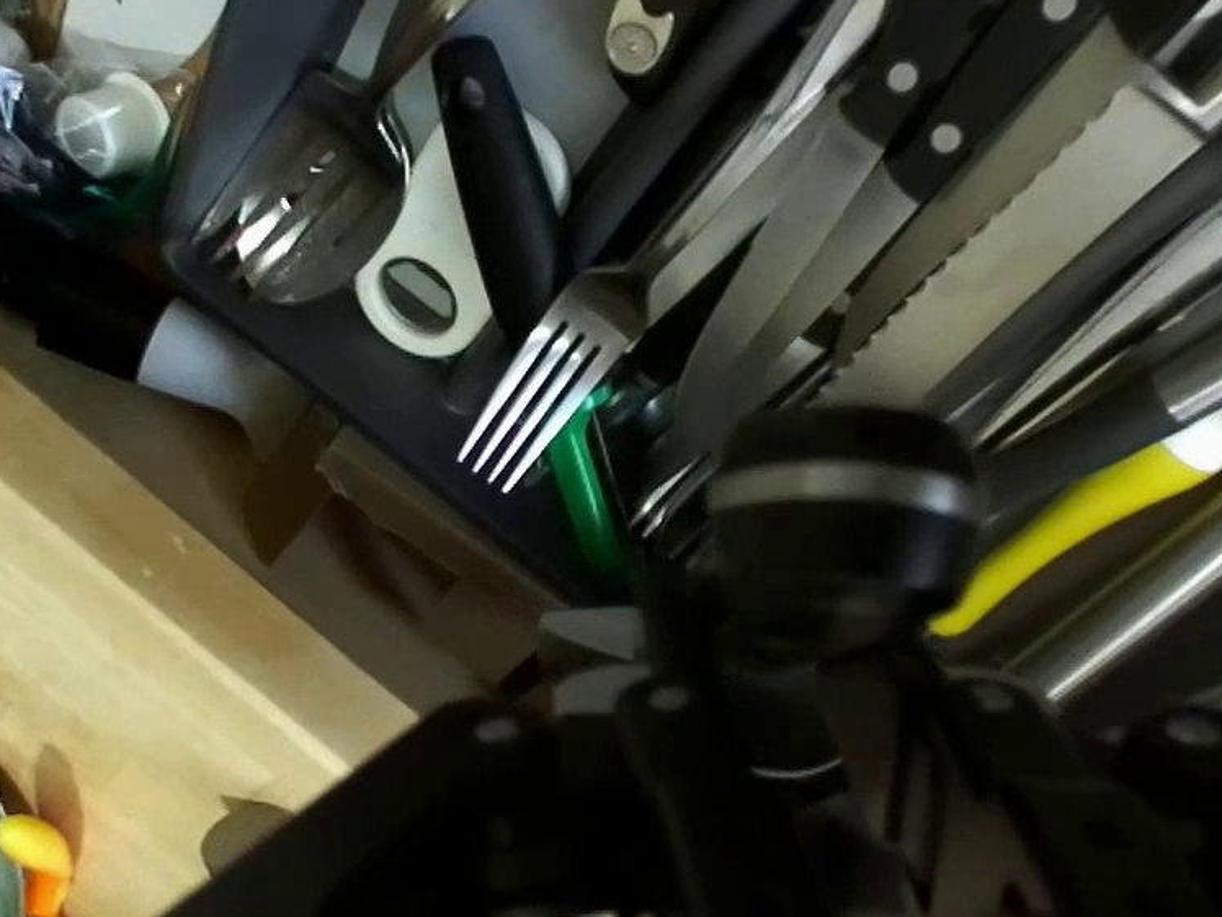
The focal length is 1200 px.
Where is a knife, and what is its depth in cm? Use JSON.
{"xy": [1150, 118], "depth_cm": 27.9}
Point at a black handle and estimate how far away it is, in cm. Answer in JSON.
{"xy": [1056, 7], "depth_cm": 27.5}
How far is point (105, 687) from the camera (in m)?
0.298
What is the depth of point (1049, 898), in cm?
9.1
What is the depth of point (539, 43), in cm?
34.4
